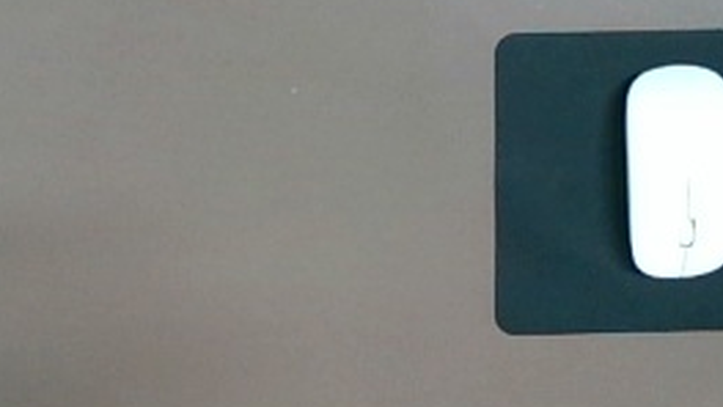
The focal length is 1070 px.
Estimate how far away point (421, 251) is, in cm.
57.2
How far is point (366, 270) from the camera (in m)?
0.573
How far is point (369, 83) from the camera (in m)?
0.561
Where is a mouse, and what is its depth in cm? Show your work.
Position in the image: (685, 136)
Opposite edges: (681, 64), (687, 276)
Apparent span = √((687 − 681)² + (276 − 64)²) = 212 px
True span ≈ 11.0 cm
Distance = focal length × true span ÷ apparent span = 1070 × 11.0 ÷ 212 = 55.5 cm
